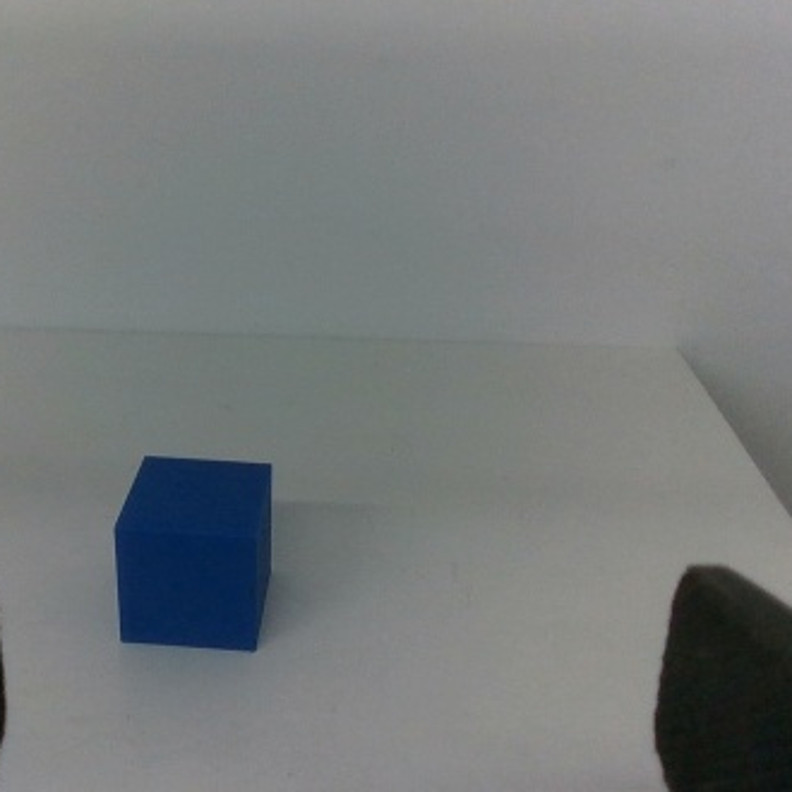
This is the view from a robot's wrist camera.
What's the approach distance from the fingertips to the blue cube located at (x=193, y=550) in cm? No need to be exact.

23

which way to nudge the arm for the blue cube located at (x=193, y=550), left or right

left

